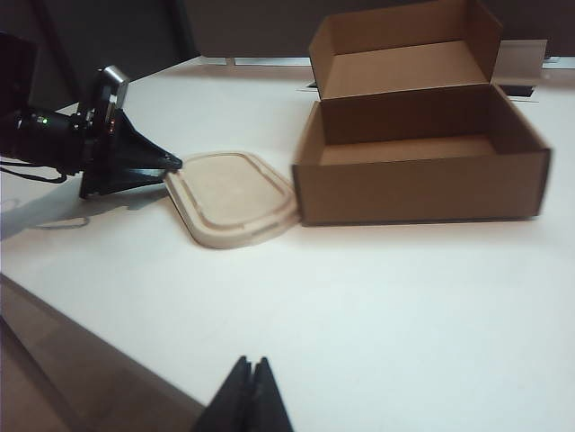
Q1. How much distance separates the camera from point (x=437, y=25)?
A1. 0.594 m

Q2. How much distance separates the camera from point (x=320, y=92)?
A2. 0.531 m

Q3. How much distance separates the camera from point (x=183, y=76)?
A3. 0.994 m

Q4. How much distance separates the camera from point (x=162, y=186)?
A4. 0.501 m

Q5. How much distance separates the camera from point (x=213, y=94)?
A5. 0.814 m

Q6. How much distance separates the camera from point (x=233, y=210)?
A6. 0.421 m

